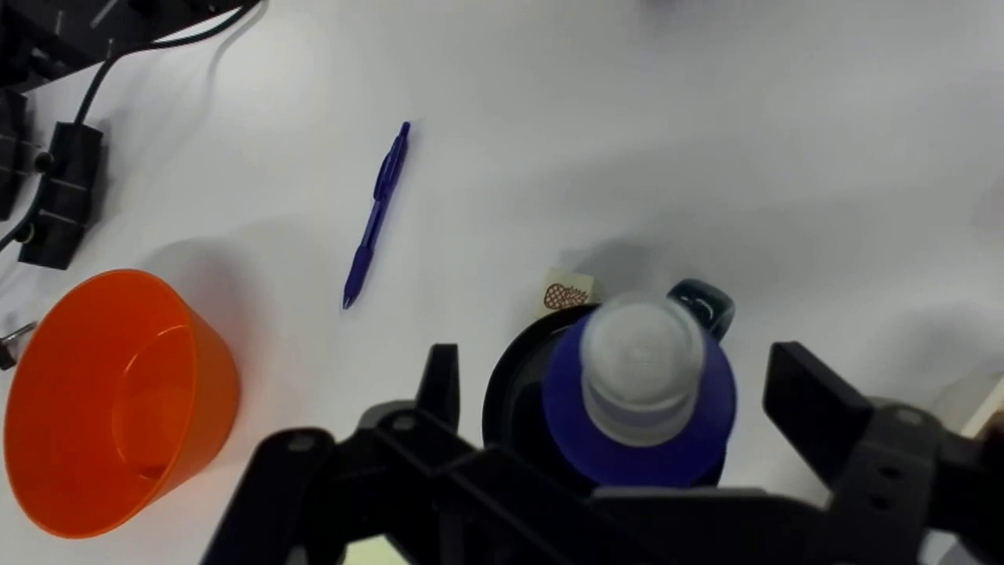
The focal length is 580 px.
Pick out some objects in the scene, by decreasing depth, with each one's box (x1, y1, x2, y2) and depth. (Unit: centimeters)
orange bowl: [4, 270, 239, 538]; 44.5 cm
blue pen: [343, 122, 410, 309]; 41.8 cm
small white block: [537, 268, 599, 319]; 32.1 cm
black plate: [482, 304, 597, 494]; 25.4 cm
dark green mug: [667, 279, 736, 341]; 24.7 cm
blue bottle with white cap: [542, 279, 737, 488]; 10.5 cm

